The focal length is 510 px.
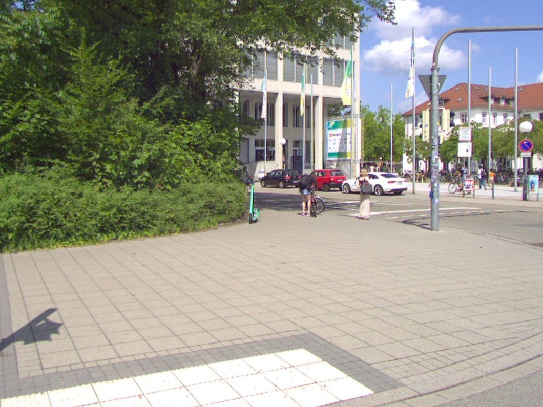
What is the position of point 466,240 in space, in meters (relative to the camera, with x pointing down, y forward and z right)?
(0.74, 11.66, 4.15)

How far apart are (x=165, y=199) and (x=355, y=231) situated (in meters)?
4.64

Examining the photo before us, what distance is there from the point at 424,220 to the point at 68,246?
11.9 metres

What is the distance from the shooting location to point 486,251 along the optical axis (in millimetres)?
10137

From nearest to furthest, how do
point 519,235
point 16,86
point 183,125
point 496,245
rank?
1. point 496,245
2. point 16,86
3. point 519,235
4. point 183,125

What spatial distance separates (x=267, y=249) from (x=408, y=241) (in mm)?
3568

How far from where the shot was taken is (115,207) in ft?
31.2

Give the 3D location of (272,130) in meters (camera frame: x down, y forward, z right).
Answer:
(-8.11, 58.76, 0.00)

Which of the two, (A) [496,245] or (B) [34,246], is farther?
(A) [496,245]

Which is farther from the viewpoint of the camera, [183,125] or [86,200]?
[183,125]

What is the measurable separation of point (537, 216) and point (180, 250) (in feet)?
44.4

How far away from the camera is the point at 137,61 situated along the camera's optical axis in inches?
701

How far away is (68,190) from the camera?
29.2ft

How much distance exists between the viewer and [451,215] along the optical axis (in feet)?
59.4

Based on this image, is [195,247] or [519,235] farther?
[519,235]

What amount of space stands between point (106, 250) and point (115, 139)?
273cm

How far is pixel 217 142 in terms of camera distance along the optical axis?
51.0 ft

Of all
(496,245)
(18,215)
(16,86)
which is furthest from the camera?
(16,86)

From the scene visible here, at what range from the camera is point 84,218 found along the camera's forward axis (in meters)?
9.12

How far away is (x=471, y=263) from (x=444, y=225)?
22.3ft

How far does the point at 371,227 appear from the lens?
13.9 metres

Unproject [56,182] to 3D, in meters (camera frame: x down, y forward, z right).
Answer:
(-0.40, 9.89, -4.37)

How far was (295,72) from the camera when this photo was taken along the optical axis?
53701mm
